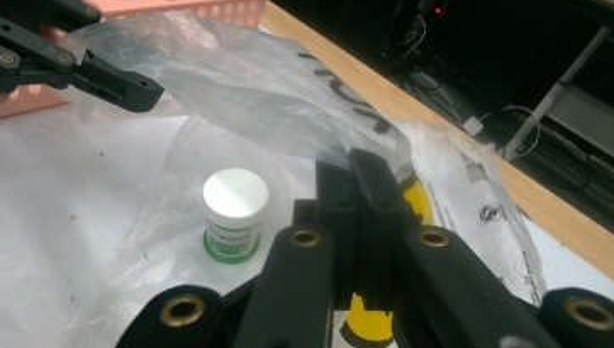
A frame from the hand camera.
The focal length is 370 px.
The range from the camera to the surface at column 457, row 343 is 5.2 cm.
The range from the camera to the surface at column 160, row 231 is 26.1 cm.
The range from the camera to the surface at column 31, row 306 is 21.3 cm.
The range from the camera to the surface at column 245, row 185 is 23.6 cm.
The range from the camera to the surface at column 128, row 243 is 25.1 cm.
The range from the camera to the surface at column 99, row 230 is 25.3 cm.
